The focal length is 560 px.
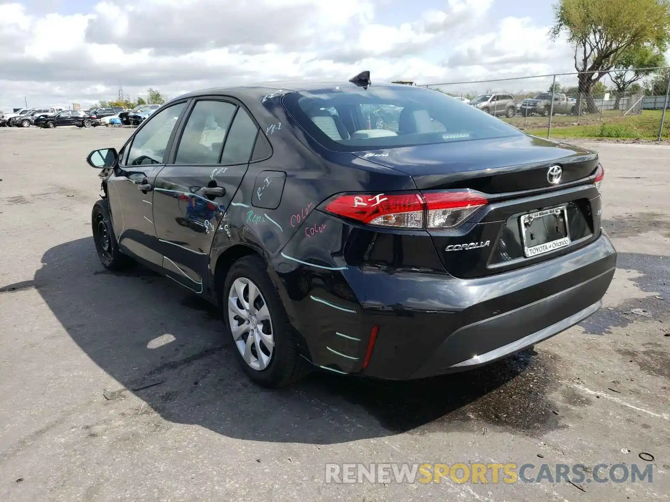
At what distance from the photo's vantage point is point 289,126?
3035mm

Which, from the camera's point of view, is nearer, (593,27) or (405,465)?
(405,465)

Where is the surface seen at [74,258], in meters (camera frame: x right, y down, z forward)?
(-2.85, 0.08, 6.17)

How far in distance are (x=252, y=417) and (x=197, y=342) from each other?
1105 millimetres

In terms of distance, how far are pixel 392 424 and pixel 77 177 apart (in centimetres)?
1184

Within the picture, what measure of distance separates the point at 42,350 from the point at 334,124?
102 inches

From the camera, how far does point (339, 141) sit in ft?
9.52

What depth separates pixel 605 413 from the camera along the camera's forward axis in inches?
115

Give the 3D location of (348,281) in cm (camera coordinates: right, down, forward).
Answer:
(6, 14, 251)

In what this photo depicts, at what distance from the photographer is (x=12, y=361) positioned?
3742mm

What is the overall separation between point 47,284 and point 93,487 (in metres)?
3.39

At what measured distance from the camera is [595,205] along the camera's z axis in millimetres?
3090

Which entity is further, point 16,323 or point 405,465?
point 16,323

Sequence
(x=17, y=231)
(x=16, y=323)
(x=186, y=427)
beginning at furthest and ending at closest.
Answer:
(x=17, y=231)
(x=16, y=323)
(x=186, y=427)

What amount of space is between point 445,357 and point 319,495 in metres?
0.80

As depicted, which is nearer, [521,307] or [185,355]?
[521,307]

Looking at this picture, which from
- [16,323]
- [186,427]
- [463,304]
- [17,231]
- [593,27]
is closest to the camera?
[463,304]

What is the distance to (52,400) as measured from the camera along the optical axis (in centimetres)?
322

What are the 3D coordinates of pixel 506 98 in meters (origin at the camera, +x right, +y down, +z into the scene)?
(7.07, -6.32, 23.30)

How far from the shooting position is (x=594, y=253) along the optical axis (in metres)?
3.02

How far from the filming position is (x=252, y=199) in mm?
3064

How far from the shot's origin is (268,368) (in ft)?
10.2

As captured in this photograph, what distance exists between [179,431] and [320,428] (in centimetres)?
72
